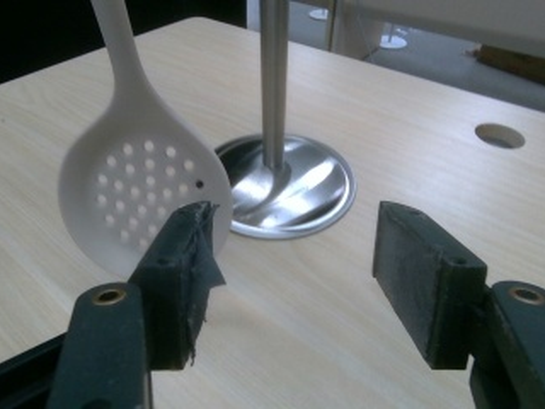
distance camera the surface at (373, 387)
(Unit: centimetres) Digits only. 21.1
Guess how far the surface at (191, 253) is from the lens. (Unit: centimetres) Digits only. 8.0
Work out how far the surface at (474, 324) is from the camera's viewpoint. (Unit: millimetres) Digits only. 72
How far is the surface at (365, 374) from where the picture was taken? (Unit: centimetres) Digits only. 21.7
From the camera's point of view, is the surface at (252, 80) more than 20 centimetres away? Yes
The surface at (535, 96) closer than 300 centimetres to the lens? Yes
